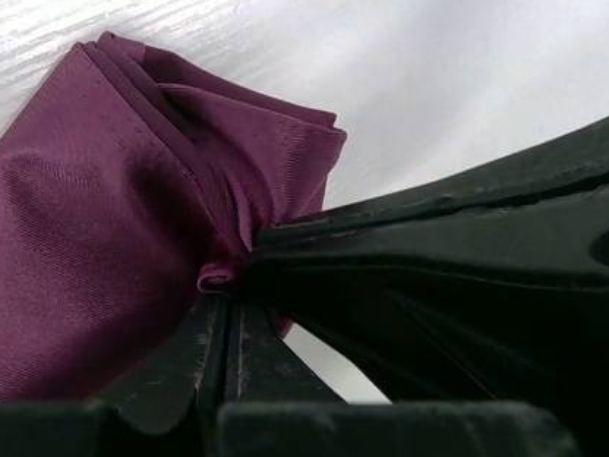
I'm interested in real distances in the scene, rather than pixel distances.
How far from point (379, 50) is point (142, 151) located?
3.86 inches

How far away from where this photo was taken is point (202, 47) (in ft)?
0.515

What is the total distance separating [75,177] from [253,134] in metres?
0.042

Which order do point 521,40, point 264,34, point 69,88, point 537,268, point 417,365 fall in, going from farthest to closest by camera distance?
point 521,40 > point 264,34 > point 69,88 > point 417,365 > point 537,268

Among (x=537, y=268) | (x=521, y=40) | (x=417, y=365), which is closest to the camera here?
(x=537, y=268)

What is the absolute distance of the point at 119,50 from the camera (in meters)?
0.137

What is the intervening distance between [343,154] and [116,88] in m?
0.083

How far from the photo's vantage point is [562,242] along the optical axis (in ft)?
0.248

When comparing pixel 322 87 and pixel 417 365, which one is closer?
pixel 417 365

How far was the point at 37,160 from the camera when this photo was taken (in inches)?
4.88

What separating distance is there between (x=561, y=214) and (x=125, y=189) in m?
0.088

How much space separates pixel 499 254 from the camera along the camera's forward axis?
81 mm

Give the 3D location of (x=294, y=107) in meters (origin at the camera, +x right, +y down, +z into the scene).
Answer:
(-0.003, -0.034, 0.164)

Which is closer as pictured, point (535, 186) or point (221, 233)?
point (535, 186)

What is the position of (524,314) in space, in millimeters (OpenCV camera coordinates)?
(30, 12, 80)

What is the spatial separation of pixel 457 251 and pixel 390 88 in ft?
0.391

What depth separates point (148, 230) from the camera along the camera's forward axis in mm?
128

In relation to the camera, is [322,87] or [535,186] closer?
[535,186]

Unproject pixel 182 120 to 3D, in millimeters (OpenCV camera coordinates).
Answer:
(-29, -25, 132)

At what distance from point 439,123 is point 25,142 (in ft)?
0.461

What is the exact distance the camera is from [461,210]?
0.096 m

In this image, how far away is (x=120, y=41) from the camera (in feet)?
0.461

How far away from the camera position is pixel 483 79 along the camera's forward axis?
21.8 cm
